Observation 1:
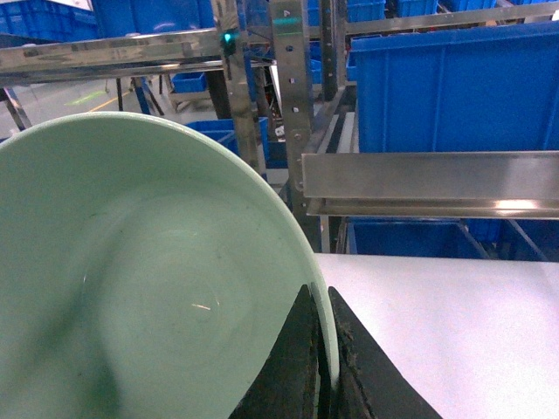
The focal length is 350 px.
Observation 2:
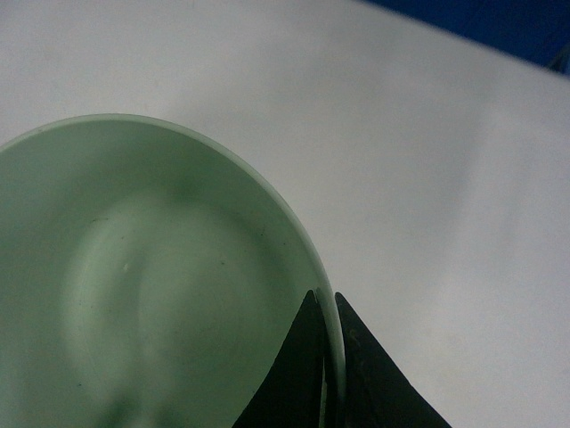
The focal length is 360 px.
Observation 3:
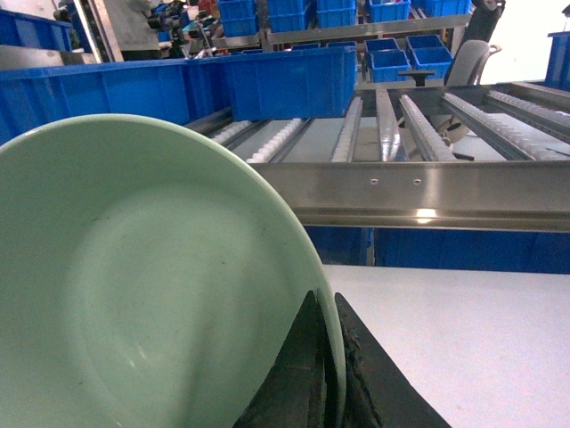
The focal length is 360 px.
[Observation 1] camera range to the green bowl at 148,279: 0.13 m
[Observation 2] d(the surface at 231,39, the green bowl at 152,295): 0.16 m
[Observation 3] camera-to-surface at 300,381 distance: 0.07 m
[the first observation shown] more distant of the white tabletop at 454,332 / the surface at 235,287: the white tabletop at 454,332
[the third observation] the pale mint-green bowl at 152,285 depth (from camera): 0.13 m
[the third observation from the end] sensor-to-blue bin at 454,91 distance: 0.46 m
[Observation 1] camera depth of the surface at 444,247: 1.06 m
